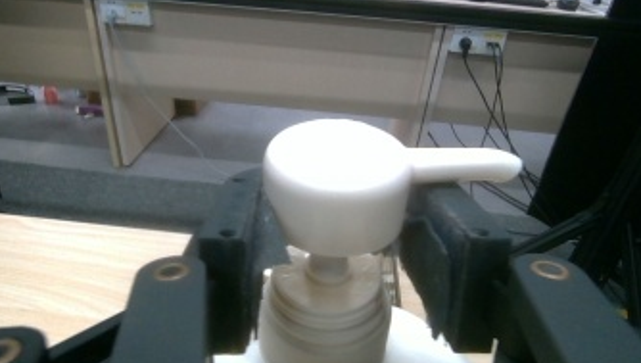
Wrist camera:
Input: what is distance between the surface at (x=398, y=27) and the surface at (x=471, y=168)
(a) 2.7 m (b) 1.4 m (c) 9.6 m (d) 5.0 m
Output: b
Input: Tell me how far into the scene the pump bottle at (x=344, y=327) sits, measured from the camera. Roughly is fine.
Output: 0.1 m
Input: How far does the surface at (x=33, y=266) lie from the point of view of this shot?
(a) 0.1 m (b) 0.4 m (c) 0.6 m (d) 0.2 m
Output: b
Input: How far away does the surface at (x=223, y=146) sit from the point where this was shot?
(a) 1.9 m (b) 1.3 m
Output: a
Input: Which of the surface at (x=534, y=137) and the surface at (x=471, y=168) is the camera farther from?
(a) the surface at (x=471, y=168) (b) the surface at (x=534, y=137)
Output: b
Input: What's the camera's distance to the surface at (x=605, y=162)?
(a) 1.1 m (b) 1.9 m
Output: a
